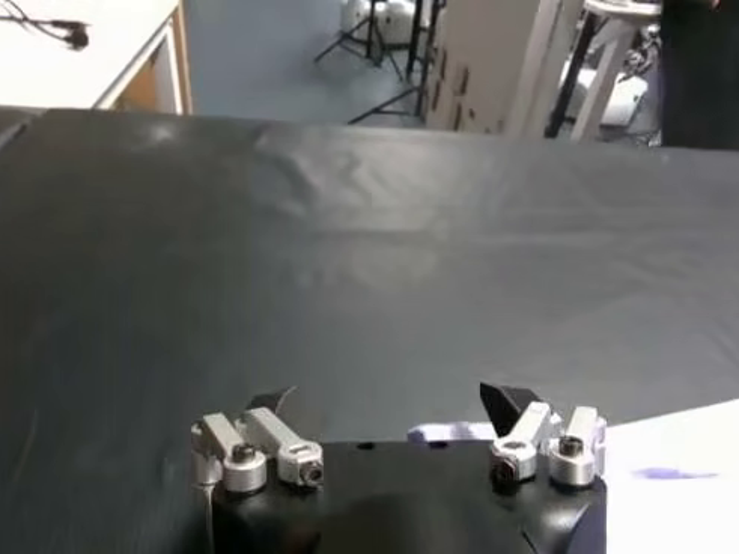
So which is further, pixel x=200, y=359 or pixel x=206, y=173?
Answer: pixel x=206, y=173
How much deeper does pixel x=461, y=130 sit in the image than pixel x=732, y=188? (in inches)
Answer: 42.3 in
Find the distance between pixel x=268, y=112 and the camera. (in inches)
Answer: 96.1 in
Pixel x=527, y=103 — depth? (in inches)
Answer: 48.6 in
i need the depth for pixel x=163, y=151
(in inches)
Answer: 17.3 in
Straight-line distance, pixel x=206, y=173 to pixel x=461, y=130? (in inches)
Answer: 51.1 in
